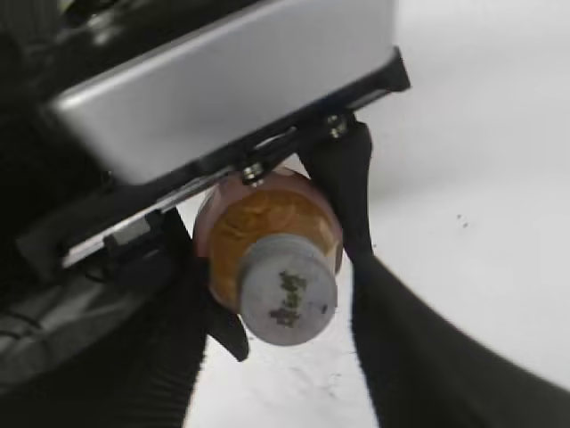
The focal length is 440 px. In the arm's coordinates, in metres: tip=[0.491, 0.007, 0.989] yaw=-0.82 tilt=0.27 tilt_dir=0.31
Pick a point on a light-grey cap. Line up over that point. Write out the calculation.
Light-grey cap: pixel (287, 297)
Going straight down, the gripper lands at: (283, 288)
Offset right in the image ~ 0.001 m
Offset up in the image ~ -0.004 m
Image right, in the arm's axes = (cos(yaw), sin(yaw)) = (cos(-0.82), sin(-0.82)) = (0.682, -0.731)
Image up, in the arm's axes = (-sin(yaw), cos(yaw)) = (0.731, 0.682)
Move = offset right * image right + offset up * image up = 0.001 * (0.682, -0.731) + (-0.004) * (0.731, 0.682) = (-0.002, -0.003) m
Goal = tip + move = (0.491, 0.007) + (-0.002, -0.003) = (0.489, 0.004) m
Distance to move = sqrt((-0.002)**2 + (-0.003)**2) = 0.004 m
Lined up before moving (within 0.02 m)? 0.004 < 0.02, so yes
